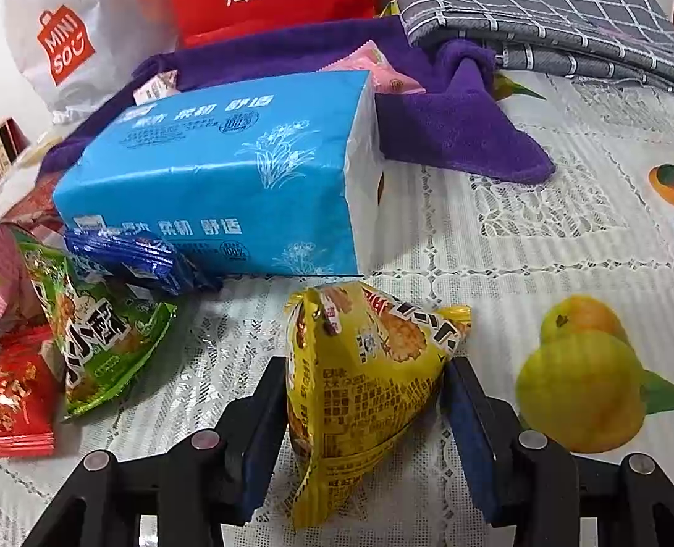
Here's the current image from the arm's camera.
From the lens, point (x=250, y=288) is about sixteen centimetres away.
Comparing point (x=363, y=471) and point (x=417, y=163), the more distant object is point (x=417, y=163).
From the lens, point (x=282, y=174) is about thirteen centimetres away.
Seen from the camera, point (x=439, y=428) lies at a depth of eleven centimetres.
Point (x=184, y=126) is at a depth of fifteen centimetres.
